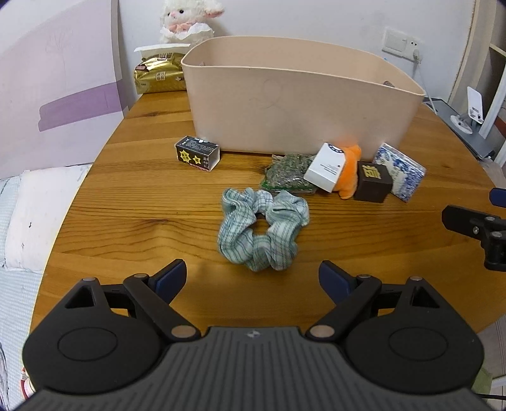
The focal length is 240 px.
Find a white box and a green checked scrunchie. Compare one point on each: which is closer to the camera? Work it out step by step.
White box: at (324, 171), depth ≈ 21.6 cm
Green checked scrunchie: at (285, 211), depth ≈ 17.9 cm
Depths: 17.9 < 21.6
Answer: green checked scrunchie
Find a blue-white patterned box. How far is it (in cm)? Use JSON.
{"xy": [406, 173], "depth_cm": 22.3}
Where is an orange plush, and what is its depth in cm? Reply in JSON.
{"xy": [347, 183], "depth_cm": 23.0}
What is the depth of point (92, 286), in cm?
7.7
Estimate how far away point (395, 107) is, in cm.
20.3
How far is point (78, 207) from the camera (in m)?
0.229
